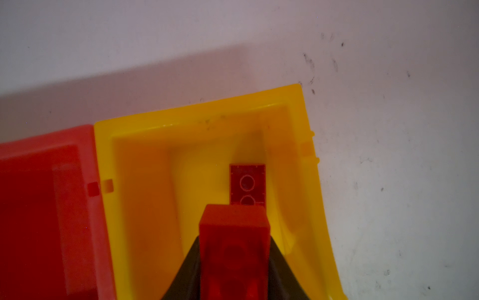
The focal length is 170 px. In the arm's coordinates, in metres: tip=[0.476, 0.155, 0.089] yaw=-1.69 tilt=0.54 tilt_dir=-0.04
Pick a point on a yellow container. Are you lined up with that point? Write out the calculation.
Yellow container: pixel (192, 155)
Spot straight below the gripper: (228, 245)
Gap right in the image ≈ -0.039 m
Gap up in the image ≈ 0.050 m
Image right, in the arm's axes = (cos(yaw), sin(yaw)) = (cos(-1.69), sin(-1.69)) = (-0.119, -0.993)
Image up, in the arm's axes = (-sin(yaw), cos(yaw)) = (0.993, -0.119)
Move = gap right × image right + gap up × image up = -0.039 × (-0.119, -0.993) + 0.050 × (0.993, -0.119) = (0.054, 0.033) m
Goal = tip + move = (0.476, 0.155) + (0.054, 0.033) = (0.530, 0.188) m
Length of the move = √(0.054² + 0.033²) = 0.063 m
Lined up (within 0.02 m)? 0.063 ≥ 0.02, so no
